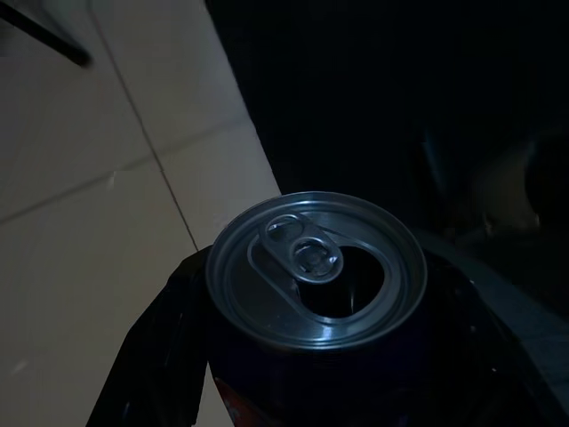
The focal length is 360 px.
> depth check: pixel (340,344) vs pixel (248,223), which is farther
That would be pixel (248,223).
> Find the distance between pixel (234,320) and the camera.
The depth is 0.070 m.
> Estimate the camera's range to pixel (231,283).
Looks like 0.077 m.
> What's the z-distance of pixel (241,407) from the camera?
I'd say 0.077 m.
